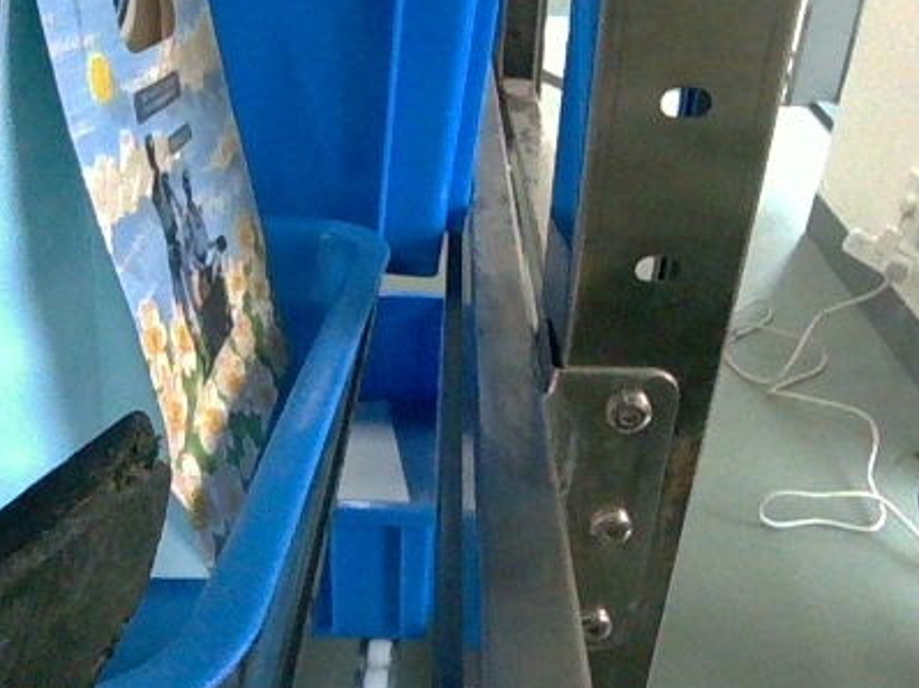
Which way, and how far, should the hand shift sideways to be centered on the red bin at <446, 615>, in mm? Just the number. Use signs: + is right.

Not visible.

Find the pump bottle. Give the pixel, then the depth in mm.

Not in frame.

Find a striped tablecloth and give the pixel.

Not visible.

